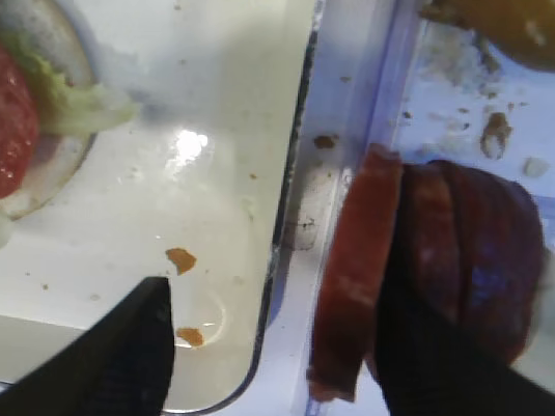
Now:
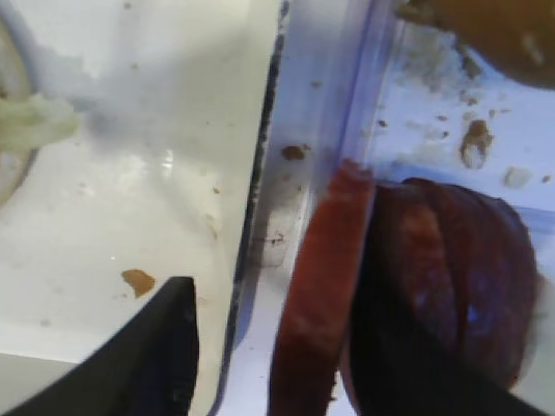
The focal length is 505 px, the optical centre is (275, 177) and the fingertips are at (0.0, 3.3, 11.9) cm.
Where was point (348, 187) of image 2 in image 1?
[380, 164]
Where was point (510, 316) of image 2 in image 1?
[515, 282]
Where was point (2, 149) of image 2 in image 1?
[66, 134]
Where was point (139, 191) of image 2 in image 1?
[183, 176]
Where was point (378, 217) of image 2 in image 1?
[404, 190]
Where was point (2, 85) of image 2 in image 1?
[69, 76]
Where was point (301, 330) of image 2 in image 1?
[342, 285]
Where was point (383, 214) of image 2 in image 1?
[408, 188]
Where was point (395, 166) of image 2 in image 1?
[420, 154]
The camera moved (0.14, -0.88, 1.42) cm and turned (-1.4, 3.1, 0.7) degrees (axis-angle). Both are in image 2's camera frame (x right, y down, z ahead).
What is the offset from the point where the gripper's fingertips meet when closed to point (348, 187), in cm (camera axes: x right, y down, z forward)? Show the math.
Match in image 1: (380, 164)
Lens distortion: small
With the camera's turn undone = (380, 164) rotated by (1.4, -3.1, -0.7) degrees = (352, 151)
Parallax in y = 151 - 187 = -36 px
Pixels from centre = 151 - 177 = -26 px
Depth = (focal length × move down - pixels from centre × move ahead) / parallax = (505 × (-0.88) - (-26) × 1.42) / (-36) = (-444.4 - (-36.92)) / (-36) = -407.48 / (-36) = 11.3 cm
Right of the camera = (x - centre x) × depth / focal length = (348 - 275) × 11.3 / 505 = 1.6 cm
Down from the camera = (y - centre y) × depth / focal length = (187 - 177) × 11.3 / 505 = 0.2 cm
From the fingertips = (right, down, depth) - fingertips = (1.6, 0.2, 11.3) - (0.0, 3.3, 11.9) = (1.6, -3.1, -0.6) cm
Between the fingers? no
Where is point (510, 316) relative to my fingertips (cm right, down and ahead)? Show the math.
Match in image 1: (515, 282)
Lens distortion: small
With the camera's turn undone = (515, 282) rotated by (1.4, -3.1, -0.7) degrees = (482, 264)
Parallax in y = 264 - 316 = -52 px
Pixels from centre = 264 - 177 = 87 px
Depth = (focal length × move down - pixels from centre × move ahead) / parallax = (505 × (-0.88) - 87 × 1.42) / (-52) = (-444.4 - 123.54) / (-52) = -567.94 / (-52) = 10.9 cm
Right of the camera = (x - centre x) × depth / focal length = (510 - 275) × 10.9 / 505 = 5.1 cm
Down from the camera = (y - centre y) × depth / focal length = (316 - 177) × 10.9 / 505 = 3.0 cm
From the fingertips = (right, down, depth) - fingertips = (5.1, 3.0, 10.9) - (0.0, 3.3, 11.9) = (5.1, -0.3, -1.0) cm
Between the fingers? no
